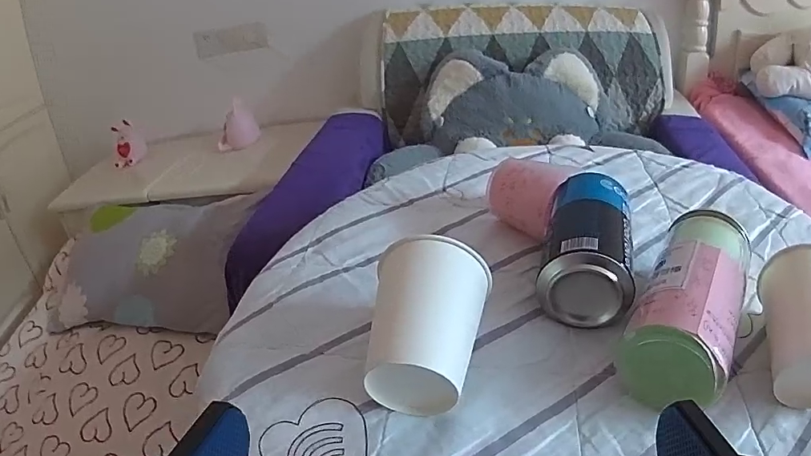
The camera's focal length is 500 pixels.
> in the picture, is the white paper cup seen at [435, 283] down or up relative to the pink canister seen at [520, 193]?
down
> Estimate the width of the white paper cup: is it below 5 inches? Yes or no?
yes
